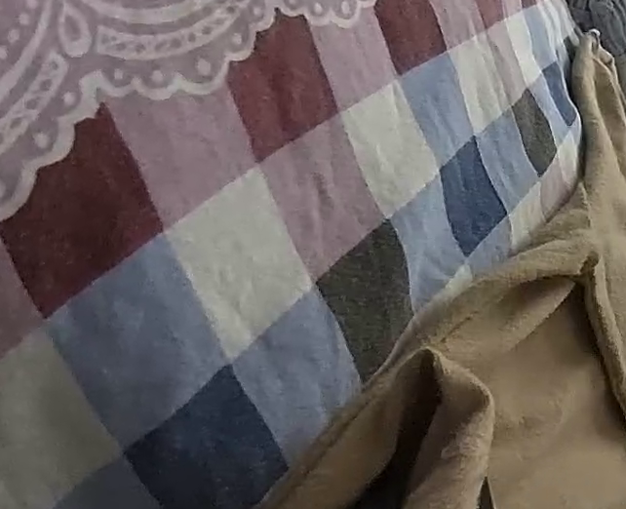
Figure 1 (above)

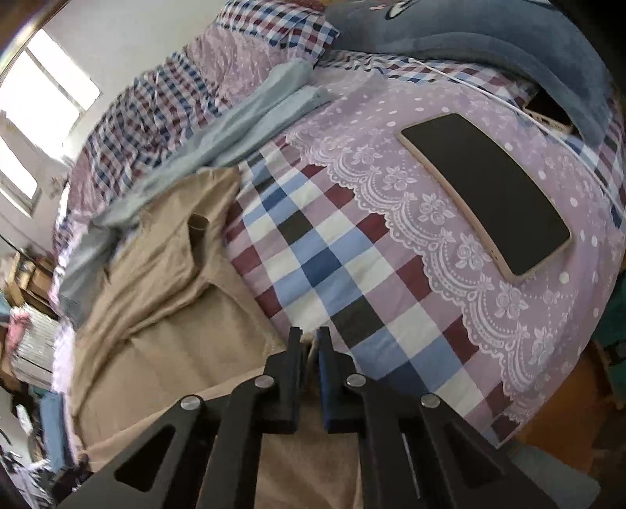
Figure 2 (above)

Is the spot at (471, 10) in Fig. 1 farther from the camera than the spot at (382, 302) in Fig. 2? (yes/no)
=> Yes.
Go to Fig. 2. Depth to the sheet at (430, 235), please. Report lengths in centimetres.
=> ~14.5 cm.
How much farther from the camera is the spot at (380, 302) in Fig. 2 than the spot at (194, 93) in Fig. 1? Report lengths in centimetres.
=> 3.9 cm.
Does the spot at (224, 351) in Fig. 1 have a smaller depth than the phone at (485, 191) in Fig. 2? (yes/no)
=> Yes.
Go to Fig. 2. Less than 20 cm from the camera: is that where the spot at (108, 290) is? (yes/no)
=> No.
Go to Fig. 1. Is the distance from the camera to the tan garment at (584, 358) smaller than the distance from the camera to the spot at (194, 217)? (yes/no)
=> No.
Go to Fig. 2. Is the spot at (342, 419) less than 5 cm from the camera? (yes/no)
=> No.
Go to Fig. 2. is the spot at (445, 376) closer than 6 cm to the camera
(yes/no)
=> No.
